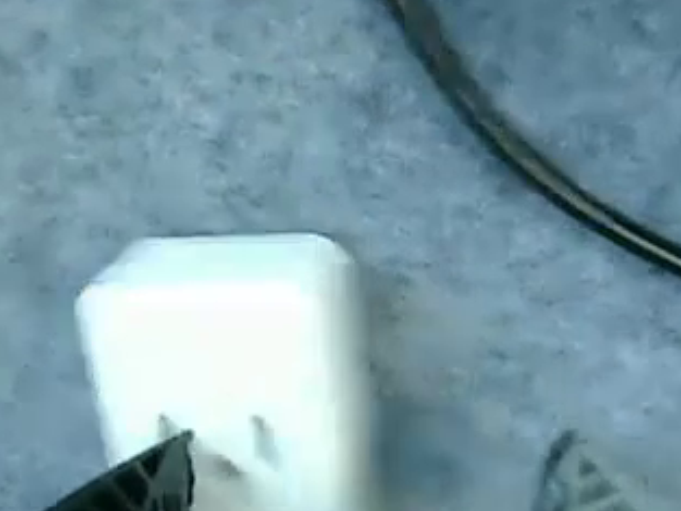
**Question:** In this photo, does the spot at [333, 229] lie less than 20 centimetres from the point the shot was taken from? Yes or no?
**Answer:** yes

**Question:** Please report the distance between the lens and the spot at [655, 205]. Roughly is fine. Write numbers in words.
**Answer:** eleven centimetres

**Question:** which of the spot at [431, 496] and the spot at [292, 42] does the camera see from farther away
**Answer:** the spot at [431, 496]

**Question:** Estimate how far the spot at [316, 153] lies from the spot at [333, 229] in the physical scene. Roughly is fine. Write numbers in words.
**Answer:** one centimetre

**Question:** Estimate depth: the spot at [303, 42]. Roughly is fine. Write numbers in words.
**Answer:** eleven centimetres

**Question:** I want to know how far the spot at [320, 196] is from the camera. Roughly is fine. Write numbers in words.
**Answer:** eleven centimetres

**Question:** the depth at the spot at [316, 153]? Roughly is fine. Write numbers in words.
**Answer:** eleven centimetres

